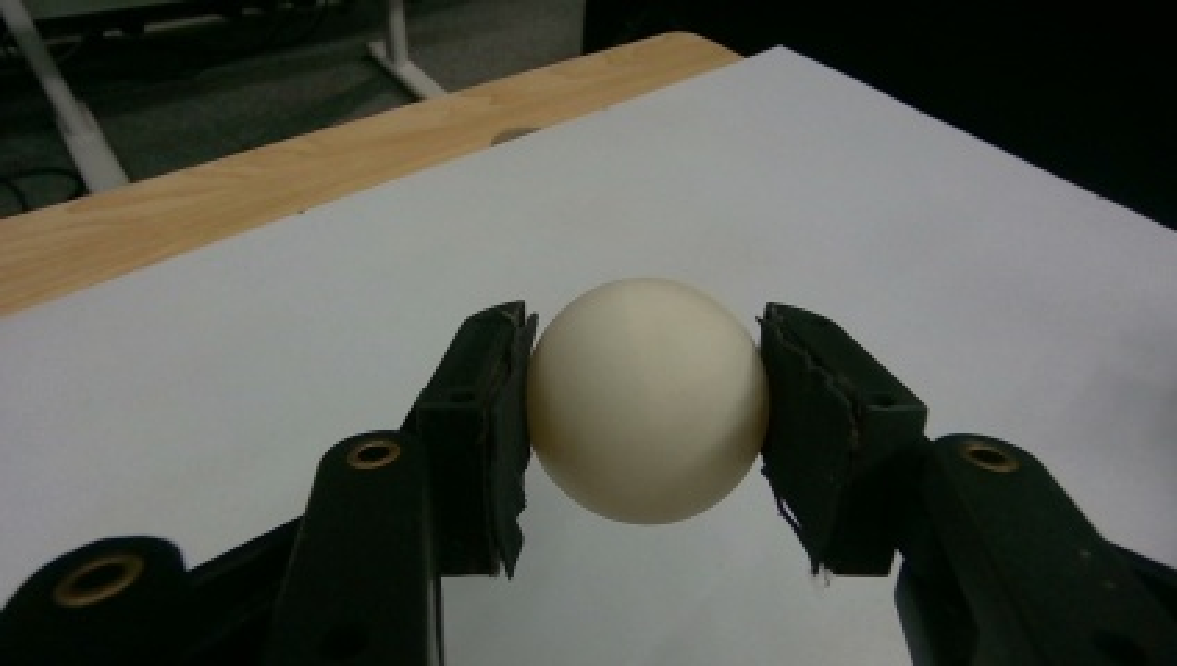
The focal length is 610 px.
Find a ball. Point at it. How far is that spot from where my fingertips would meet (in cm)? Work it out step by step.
Where the fingertips would meet: at (639, 374), depth: about 11.4 cm
Ball: at (648, 381), depth: about 8.4 cm
Forward = object depth - fingertip depth = 8.4 - 11.4 = -3.0 cm
Right of the fingertips: about -0.1 cm
Down from the fingertips: about -0.1 cm
Total distance = sqrt(forward^2 + right^2 + down^2) = sqrt((-3.0)^2 + (-0.1)^2 + (-0.1)^2) = 3.0 cm
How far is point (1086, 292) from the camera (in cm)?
31.4
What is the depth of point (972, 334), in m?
0.283
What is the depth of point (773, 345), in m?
0.092
